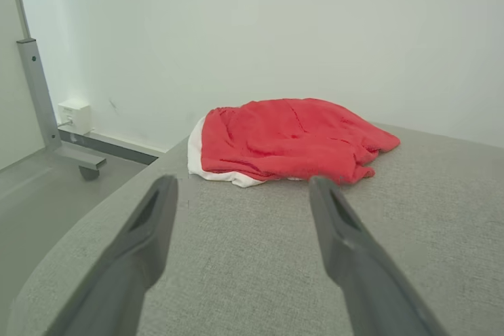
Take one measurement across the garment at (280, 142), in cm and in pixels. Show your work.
Real span ≈ 27.6 cm
Opposite edges: (188, 146), (397, 138)
Span in pixels = √((397 − 188)² + (146 − 138)²) = 209 px
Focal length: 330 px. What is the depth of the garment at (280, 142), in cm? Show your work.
Depth = focal length × real span / span in pixels = 330 × 27.6 / 209 = 43.6 cm
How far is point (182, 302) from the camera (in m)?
0.251
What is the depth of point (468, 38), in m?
0.586
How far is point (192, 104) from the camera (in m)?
0.885
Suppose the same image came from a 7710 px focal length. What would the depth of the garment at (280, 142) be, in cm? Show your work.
Depth = focal length × real span / span in pixels = 7710 × 27.6 / 209 = 1018.2 cm
